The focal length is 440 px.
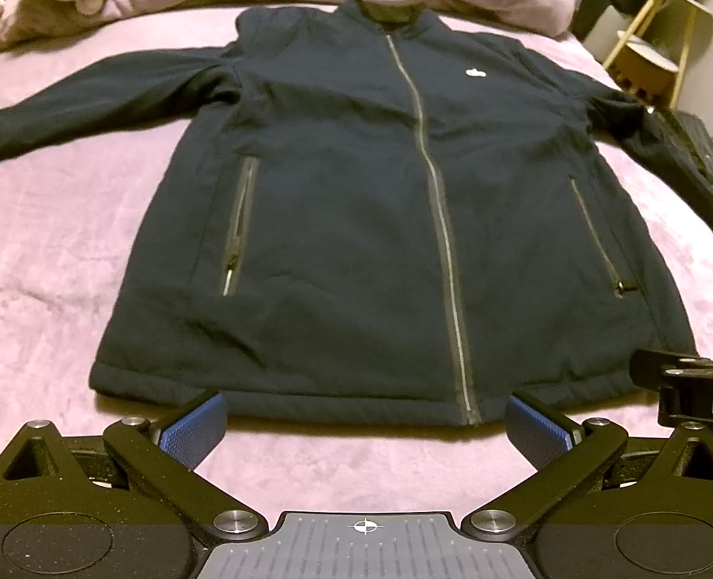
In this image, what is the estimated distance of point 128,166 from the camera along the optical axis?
42.2 centimetres

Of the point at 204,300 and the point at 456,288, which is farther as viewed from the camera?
the point at 456,288

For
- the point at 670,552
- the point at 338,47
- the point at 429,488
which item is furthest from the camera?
the point at 338,47

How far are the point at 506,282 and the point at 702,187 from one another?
1.325 feet

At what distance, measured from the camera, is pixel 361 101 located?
465 mm

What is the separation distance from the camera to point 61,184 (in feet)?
1.310

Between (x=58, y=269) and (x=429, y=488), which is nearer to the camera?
(x=429, y=488)

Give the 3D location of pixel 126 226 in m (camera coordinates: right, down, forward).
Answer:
(-0.220, -0.059, 0.374)

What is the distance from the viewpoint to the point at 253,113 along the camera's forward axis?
431 millimetres

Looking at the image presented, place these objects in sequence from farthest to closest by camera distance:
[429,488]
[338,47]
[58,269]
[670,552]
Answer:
[338,47]
[58,269]
[429,488]
[670,552]

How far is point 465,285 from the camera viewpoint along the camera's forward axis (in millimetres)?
354

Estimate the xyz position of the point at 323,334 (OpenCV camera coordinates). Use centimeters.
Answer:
(-2.4, 3.2, 31.3)

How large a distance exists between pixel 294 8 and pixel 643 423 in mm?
733

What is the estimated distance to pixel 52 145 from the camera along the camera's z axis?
435 mm

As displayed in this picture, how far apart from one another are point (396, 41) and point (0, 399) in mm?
705

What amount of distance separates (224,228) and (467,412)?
244 millimetres

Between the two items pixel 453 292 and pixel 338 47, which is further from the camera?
pixel 338 47

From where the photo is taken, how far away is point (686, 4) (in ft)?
4.602

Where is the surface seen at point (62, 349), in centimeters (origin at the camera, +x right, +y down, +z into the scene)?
(-24.6, 5.1, 30.2)

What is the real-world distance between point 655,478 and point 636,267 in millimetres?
394

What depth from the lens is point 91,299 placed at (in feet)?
1.081

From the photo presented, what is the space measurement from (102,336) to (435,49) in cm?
60.8

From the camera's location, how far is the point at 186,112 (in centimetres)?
48.5
